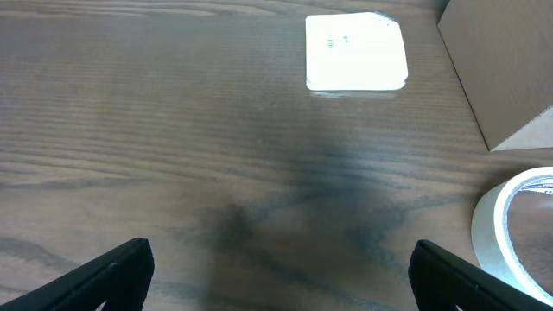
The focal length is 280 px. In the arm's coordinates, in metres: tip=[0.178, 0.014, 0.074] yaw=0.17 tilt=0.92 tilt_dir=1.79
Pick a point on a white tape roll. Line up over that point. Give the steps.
White tape roll: pixel (498, 259)
Spot straight below the gripper: (284, 273)
Gap right in the image ≈ 0.121 m
Gap up in the image ≈ 0.006 m
Image right, in the arm's axes = (cos(yaw), sin(yaw)) = (cos(0.17), sin(0.17)) = (0.986, 0.169)
Image up, in the arm's axes = (-sin(yaw), cos(yaw)) = (-0.169, 0.986)
Move = gap right × image right + gap up × image up = 0.121 × (0.986, 0.169) + 0.006 × (-0.169, 0.986) = (0.118, 0.026) m
New position = tip + move = (0.178, 0.014) + (0.118, 0.026) = (0.296, 0.040) m
Distance to move = √(0.118² + 0.026²) = 0.121 m
Already lined up (within 0.02 m)? 0.121 ≥ 0.02, so no
